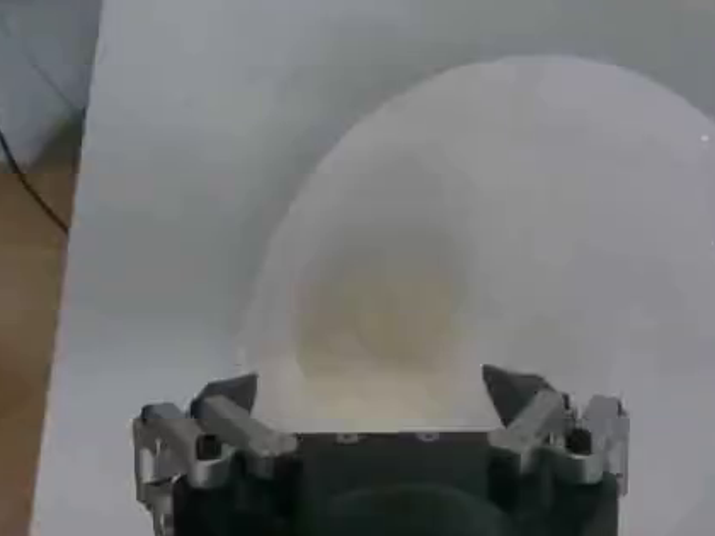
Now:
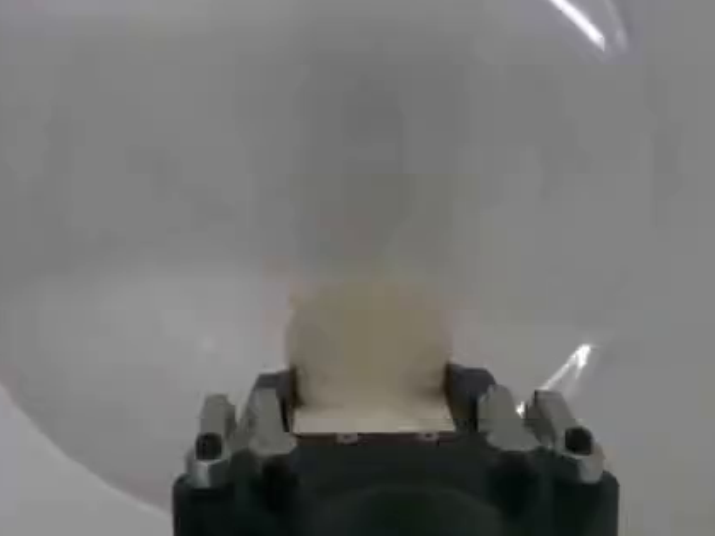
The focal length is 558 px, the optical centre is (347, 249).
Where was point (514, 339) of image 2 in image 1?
[676, 519]
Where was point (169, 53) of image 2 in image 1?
[434, 250]
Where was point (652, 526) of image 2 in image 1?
out of view
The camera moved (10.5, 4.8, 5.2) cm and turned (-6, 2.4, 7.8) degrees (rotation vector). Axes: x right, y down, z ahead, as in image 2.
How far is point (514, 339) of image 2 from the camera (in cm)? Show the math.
In image 1: (676, 519)
Lens distortion: small
With the camera's turn undone = (676, 519) rotated by (6, -2.4, -7.8) degrees = (661, 403)
Shift in x = 661 - 514 = 147 px
Pixels from centre = 661 - 347 = 314 px
Depth = (focal length * move right - pixels from centre * move ahead) / shift = (558 * 10.5 - 314 * 5.2) / 147 = (5859 - 1632.8) / 147 = 4226.2 / 147 = 28.7 cm
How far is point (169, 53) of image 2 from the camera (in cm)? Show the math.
In image 1: (434, 250)
Lens distortion: small
With the camera's turn undone = (434, 250) rotated by (6, -2.4, -7.8) degrees = (406, 181)
Shift in x = 406 - 169 = 237 px
Pixels from centre = 406 - 347 = 59 px
Depth = (focal length * move right - pixels from centre * move ahead) / shift = (558 * 10.5 - 59 * 5.2) / 237 = (5859 - 306.8) / 237 = 5552.2 / 237 = 23.4 cm
